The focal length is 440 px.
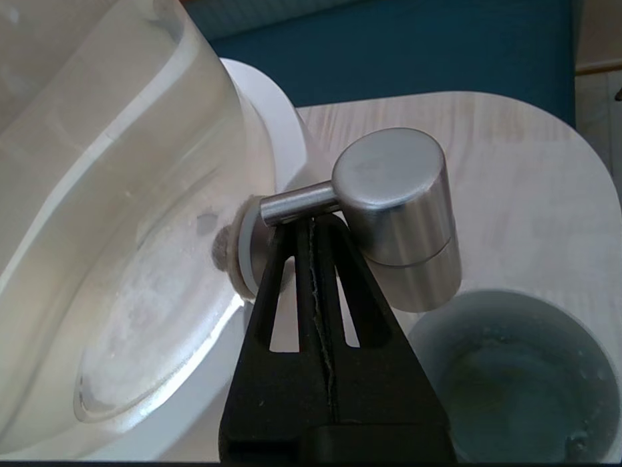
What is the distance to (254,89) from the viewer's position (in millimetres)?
185

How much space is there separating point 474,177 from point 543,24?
2.135 feet

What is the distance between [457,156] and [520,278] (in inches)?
5.12

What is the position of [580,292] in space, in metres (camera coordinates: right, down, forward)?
(0.186, 0.041, 0.322)

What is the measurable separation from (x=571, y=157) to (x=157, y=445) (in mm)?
376

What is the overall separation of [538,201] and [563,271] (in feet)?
0.20

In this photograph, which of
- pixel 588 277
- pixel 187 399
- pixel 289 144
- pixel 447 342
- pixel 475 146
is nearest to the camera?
pixel 187 399

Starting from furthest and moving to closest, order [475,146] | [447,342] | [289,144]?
[475,146] → [447,342] → [289,144]

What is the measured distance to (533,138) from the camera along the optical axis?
1.295 ft

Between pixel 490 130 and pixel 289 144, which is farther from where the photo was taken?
pixel 490 130

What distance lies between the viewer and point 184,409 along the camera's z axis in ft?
0.41

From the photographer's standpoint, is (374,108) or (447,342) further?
(374,108)

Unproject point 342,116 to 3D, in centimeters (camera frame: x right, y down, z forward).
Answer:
(3.5, -13.6, 51.0)

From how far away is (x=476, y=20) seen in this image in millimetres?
938

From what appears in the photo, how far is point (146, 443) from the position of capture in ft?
0.41

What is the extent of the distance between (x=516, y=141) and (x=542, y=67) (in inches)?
20.71

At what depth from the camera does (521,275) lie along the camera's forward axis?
0.34 m

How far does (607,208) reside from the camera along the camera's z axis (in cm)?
34.1

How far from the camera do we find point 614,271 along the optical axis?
0.32 m

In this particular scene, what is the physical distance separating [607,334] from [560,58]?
68.4 centimetres

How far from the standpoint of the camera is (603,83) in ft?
3.90

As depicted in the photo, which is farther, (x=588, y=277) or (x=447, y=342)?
(x=588, y=277)

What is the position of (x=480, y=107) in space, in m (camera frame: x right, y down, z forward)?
(0.160, -0.121, 0.434)
